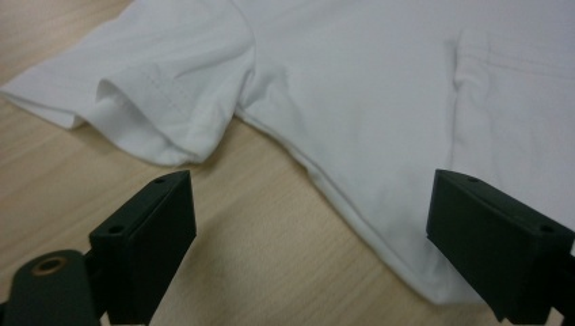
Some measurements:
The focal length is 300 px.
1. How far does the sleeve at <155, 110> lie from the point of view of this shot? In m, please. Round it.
The camera is 0.14 meters from the sleeve at <155, 110>.
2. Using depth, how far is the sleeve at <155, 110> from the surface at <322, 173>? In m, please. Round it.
About 0.08 meters apart.
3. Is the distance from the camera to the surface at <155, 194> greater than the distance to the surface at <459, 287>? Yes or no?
no
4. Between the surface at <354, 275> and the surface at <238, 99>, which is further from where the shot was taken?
That would be the surface at <238, 99>.
